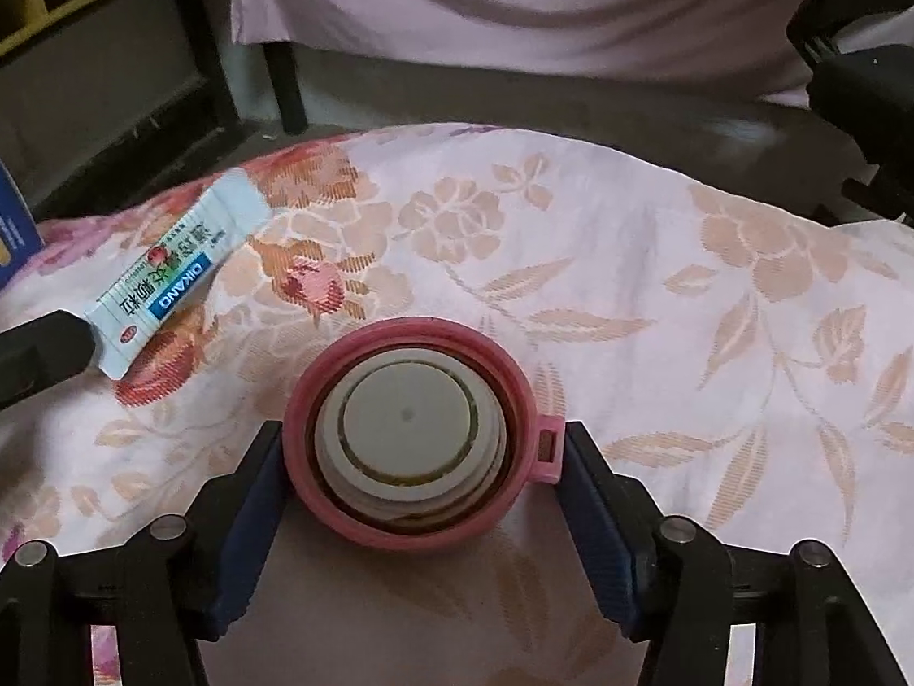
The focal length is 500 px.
Determine whether the round pink lid-like container is wider than 4 centimetres. Answer yes or no.
Answer: yes
